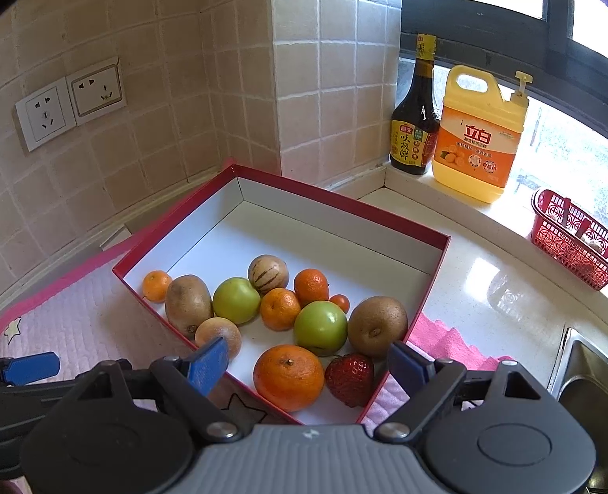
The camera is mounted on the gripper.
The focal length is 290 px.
Query: What depth would a depth sensor at the camera report for pixel (535, 119)? Report lengths in meters. Format: JSON
Result: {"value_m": 0.359}
Query: Along the viewing direction, how far away is pixel (184, 95)? Report lengths in meters. Format: JSON
Result: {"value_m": 0.424}
Query: Judge whether pixel (372, 272) lies more than 0.1 metres away from the camera. Format: JSON
Result: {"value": true}
Query: So how far away from us is pixel (75, 244) in this picture? Report lengths in meters. Format: JSON
Result: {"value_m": 0.393}
Query: What distance is there between pixel (535, 119) and pixel (353, 159)? Report lengths in meters. Format: JSON
Result: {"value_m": 0.349}
Query: Quick check: how far is pixel (504, 143) from pixel (372, 272)? Report lengths in meters. Format: JSON
Result: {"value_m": 0.317}
Query: distance from camera to pixel (504, 143)? Report lengths in meters. Format: JSON
Result: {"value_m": 0.373}
